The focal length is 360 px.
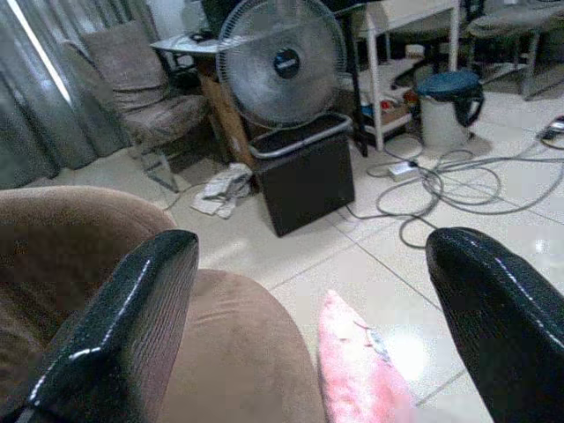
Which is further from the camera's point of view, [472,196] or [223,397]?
[472,196]

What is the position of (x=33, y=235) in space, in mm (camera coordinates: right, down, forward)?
(-445, 43, 643)

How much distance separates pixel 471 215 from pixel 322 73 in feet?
2.387

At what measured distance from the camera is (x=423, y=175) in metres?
1.527

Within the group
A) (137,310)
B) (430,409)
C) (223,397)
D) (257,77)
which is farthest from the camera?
(257,77)

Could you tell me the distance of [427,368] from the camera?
87.2cm

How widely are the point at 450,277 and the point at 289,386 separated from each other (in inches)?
19.91

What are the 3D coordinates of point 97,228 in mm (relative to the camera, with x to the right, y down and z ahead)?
(-348, 32, 673)

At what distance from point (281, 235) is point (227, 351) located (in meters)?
0.841

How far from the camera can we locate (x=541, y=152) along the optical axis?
1475mm

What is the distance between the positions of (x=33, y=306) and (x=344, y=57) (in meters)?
1.153

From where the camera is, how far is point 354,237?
1.314m

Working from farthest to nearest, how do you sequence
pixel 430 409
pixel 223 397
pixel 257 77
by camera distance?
pixel 257 77 > pixel 430 409 > pixel 223 397

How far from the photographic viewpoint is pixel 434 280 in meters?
0.105

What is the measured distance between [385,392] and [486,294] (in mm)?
543

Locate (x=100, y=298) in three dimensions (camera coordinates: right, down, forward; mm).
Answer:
(-34, 16, 67)

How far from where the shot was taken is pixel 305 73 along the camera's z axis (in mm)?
1243

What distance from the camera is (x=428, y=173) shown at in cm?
152.4

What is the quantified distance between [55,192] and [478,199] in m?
1.317

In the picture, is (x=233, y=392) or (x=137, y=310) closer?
(x=137, y=310)

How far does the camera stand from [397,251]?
1.208 meters

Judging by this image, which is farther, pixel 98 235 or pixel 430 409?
pixel 430 409

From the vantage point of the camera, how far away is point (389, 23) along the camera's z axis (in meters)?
1.508
